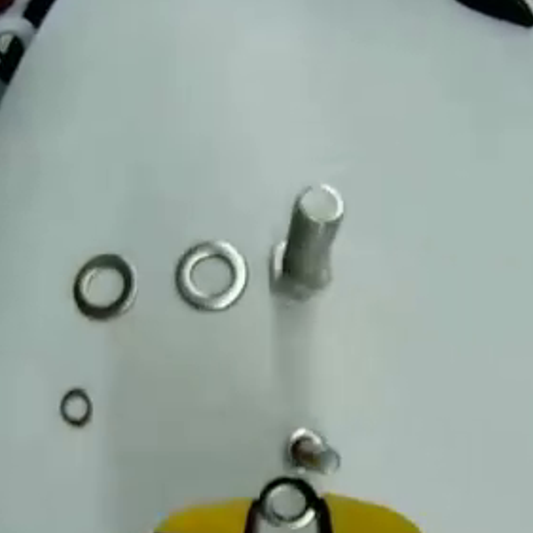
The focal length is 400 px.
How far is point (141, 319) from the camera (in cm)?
19.1
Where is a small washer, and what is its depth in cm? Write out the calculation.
Location: (203, 300)
Edges: (211, 241), (211, 310)
Size in pixels = 310 − 241 = 69 px
Physical size ≈ 3.6 cm
Distance = focal length × physical size / size in pixels = 400 × 3.6 / 69 = 20.9 cm
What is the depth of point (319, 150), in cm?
22.1
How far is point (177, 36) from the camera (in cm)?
24.4
